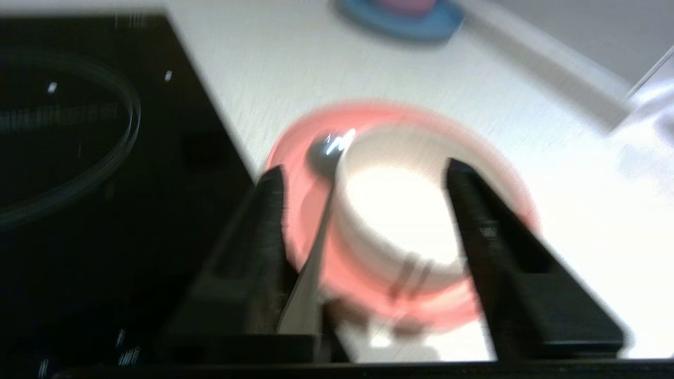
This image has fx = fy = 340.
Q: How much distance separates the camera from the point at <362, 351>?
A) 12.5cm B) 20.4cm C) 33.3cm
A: B
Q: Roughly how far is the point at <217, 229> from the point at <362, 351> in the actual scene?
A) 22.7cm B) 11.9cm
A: B
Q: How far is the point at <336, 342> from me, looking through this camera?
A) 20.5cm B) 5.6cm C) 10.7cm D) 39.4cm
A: A
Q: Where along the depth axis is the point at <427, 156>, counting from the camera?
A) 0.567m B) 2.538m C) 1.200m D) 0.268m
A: D
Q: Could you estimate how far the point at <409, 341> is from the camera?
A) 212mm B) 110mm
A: A
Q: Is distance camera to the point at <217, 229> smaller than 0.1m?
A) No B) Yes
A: A
